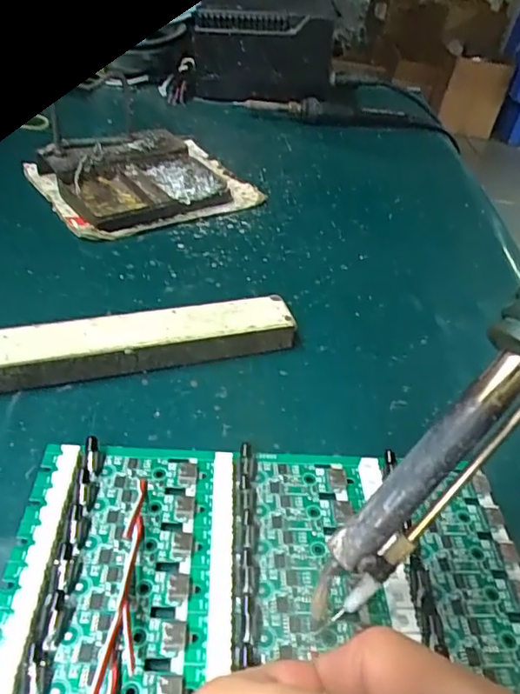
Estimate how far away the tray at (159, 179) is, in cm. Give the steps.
Edge pixels: (54, 211), (258, 188)
Real span: about 15.8 cm
Span in the image = sqrt((258 - 54)^2 + (211 - 188)^2) = 205 px
Focal length: about 540 px
Distance = focal length * real span / span in the image = 540 * 15.8 / 205 = 41.6 cm
